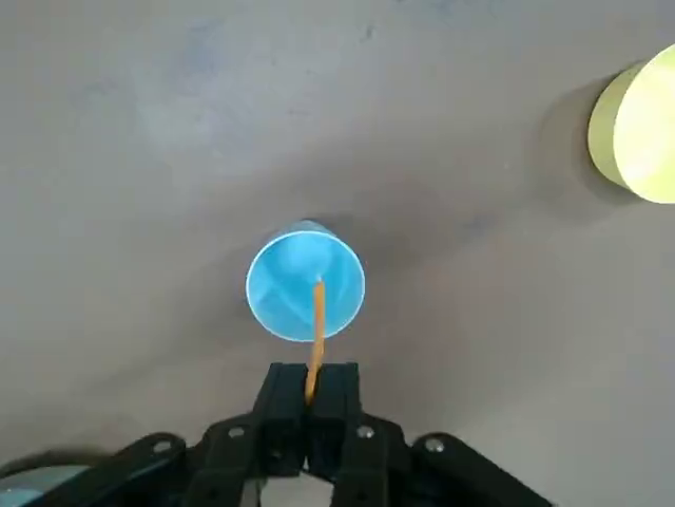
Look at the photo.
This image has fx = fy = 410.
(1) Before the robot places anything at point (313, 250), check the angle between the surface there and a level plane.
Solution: 10°
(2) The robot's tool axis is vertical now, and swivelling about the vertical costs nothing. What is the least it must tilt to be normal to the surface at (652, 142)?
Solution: 4°
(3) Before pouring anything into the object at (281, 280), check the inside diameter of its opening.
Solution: 7.0 centimeters
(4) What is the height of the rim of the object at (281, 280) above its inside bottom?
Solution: 7.4 centimeters
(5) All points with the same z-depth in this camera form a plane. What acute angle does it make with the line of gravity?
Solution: 73°
